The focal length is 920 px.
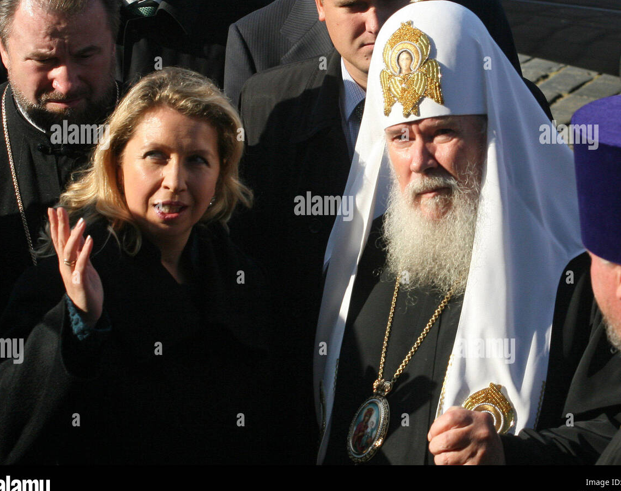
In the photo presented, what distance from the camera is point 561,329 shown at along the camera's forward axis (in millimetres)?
2915

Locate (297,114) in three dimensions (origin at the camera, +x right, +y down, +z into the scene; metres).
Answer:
(-0.05, -0.55, 3.89)

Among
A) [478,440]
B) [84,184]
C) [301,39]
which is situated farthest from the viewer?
[301,39]

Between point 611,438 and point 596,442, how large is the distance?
48 mm

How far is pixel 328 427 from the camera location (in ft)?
10.6

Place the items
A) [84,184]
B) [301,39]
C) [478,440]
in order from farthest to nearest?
[301,39] > [84,184] > [478,440]

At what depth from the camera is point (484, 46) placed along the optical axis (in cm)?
319

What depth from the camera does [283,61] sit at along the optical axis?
14.1 ft

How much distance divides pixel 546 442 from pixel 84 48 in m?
2.09

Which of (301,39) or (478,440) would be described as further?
(301,39)

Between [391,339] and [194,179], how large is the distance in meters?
0.90

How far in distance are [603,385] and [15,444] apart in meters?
1.74

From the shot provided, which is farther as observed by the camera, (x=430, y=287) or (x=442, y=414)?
(x=430, y=287)

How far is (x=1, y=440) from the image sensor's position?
2713 mm

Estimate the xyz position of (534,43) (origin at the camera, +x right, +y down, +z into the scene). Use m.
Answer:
(1.90, -1.72, 7.82)

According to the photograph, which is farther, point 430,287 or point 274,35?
point 274,35

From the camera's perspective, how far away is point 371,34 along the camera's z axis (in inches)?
145

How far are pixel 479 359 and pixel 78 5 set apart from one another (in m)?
1.88

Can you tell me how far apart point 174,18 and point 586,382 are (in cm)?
262

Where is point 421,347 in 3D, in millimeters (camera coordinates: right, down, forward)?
(385, 354, 3203)

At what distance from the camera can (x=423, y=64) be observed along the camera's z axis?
3187 mm

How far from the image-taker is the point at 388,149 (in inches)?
131

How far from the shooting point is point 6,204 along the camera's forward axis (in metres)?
3.39
